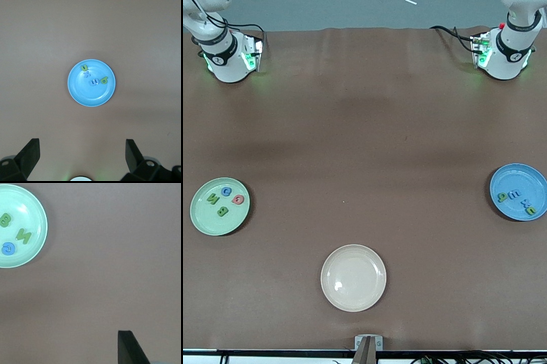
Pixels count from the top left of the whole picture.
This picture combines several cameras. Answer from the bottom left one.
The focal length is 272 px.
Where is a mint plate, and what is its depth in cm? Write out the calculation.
Pixel: (5, 196)
Endpoints: (5, 184), (5, 268)
Span in pixels = 268 - 184 = 84 px
Real span ≈ 19.9 cm
Depth = focal length · real span / span in pixels = 272 · 19.9 / 84 = 64.4 cm
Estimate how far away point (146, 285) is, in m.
0.673
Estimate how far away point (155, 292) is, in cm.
67.4
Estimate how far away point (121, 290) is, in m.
0.674
